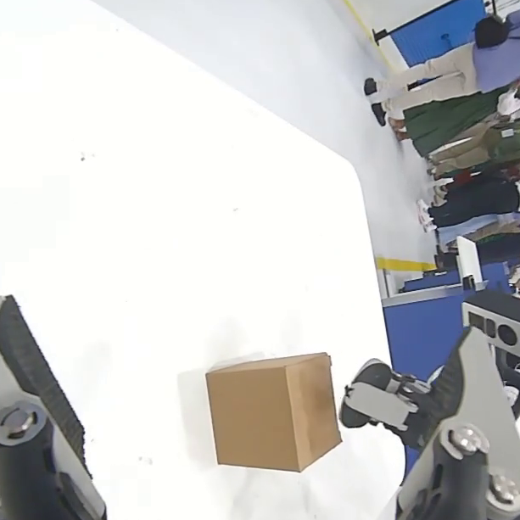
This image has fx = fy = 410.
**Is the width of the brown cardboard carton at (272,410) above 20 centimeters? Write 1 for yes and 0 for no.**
0

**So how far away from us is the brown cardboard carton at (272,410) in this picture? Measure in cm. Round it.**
32 centimeters

